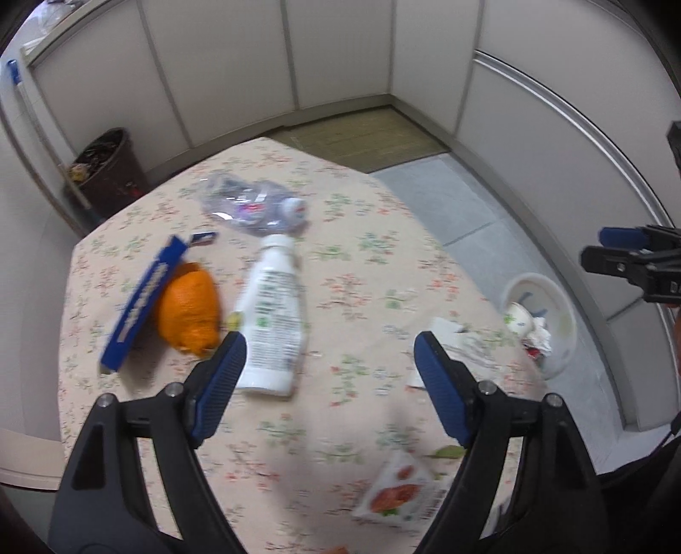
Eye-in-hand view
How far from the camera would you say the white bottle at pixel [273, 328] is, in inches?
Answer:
Roughly 9.2 in from the viewpoint.
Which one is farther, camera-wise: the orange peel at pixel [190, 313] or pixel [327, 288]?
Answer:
That's pixel [327, 288].
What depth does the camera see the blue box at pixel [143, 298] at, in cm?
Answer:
It's about 20.5 cm away.
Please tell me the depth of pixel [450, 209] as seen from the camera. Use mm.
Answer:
Roughly 656 mm.
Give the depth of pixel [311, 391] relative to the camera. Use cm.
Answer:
22.3 cm from the camera.
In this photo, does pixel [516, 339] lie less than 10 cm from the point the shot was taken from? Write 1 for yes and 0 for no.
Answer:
0
